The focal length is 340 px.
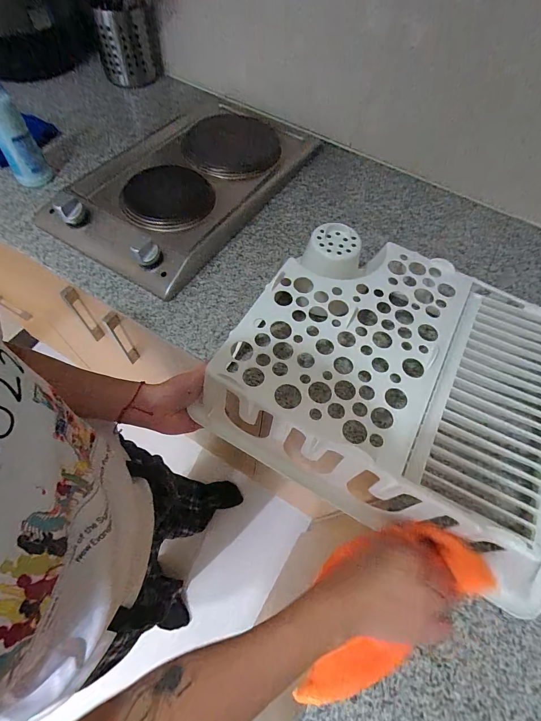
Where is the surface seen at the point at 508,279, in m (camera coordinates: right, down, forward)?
(0.409, -0.140, 0.588)

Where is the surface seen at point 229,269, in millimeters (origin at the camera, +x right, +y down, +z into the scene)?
(-68, -150, 565)

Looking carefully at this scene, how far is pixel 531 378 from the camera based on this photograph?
0.388 metres

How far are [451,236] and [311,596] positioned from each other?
0.621 meters

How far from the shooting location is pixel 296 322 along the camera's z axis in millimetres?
396

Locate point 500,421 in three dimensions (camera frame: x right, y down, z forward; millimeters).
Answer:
(245, 65, 364)

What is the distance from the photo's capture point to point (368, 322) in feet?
1.316

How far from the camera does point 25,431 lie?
239 mm

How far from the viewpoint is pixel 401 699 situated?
32.6 cm

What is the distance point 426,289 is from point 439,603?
0.338 m

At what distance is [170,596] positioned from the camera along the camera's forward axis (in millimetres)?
1032

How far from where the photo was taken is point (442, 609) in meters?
0.313

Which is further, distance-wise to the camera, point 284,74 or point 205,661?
point 284,74

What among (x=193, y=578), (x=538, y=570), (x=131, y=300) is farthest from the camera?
(x=193, y=578)

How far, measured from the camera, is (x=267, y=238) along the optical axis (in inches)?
23.83

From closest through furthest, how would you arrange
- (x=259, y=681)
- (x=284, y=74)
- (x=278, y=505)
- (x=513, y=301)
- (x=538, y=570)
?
(x=259, y=681), (x=538, y=570), (x=513, y=301), (x=284, y=74), (x=278, y=505)

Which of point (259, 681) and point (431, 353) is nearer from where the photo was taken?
point (259, 681)

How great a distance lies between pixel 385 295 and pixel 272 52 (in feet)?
2.758

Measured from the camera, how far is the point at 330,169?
706 millimetres

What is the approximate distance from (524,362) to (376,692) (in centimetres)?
37.8

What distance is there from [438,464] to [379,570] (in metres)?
0.116

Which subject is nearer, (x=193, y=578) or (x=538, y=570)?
(x=538, y=570)

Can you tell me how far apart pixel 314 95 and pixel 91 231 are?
0.780 m
